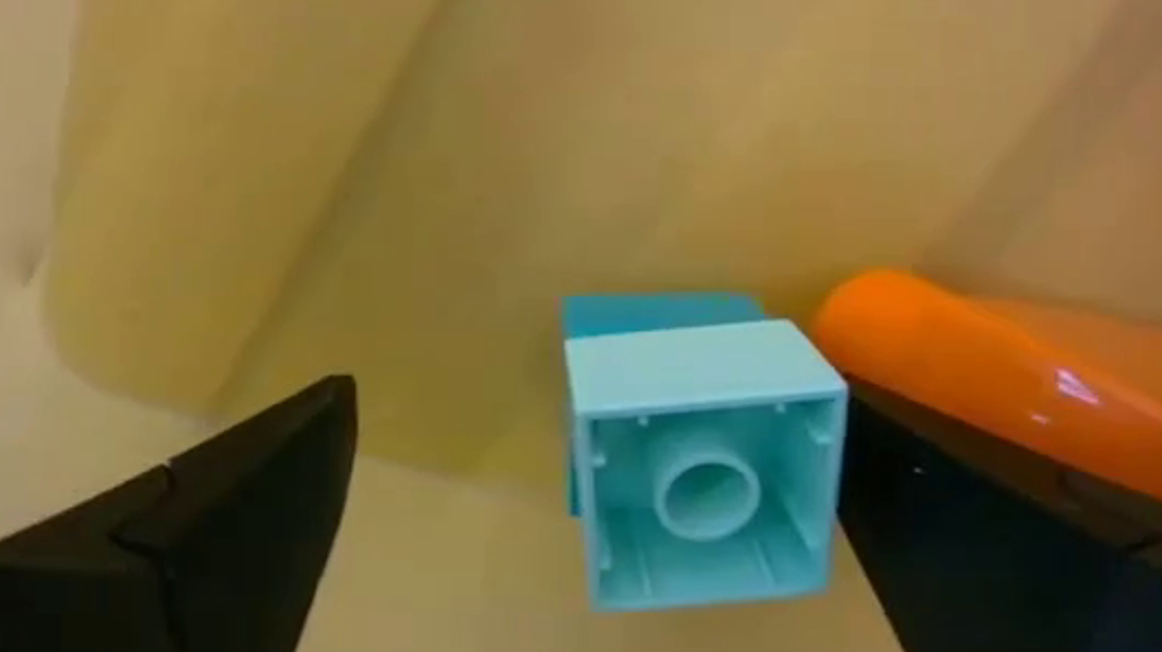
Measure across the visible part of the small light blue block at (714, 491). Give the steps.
True size ≈ 3.7 cm
Endpoints: (700, 325), (724, 601)
Size in the image = √((724 − 700)² + (601 − 325)²) = 277 px
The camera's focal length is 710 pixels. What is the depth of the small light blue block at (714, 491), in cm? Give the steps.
Depth = focal length × true size ÷ size in the image = 710 × 3.7 ÷ 277 = 9.5 cm
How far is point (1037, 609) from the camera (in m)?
0.066
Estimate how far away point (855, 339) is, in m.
0.118
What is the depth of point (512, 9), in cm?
12.0
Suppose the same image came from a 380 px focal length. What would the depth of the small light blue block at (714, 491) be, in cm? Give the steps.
Depth = focal length × true size ÷ size in the image = 380 × 3.7 ÷ 277 = 5.1 cm
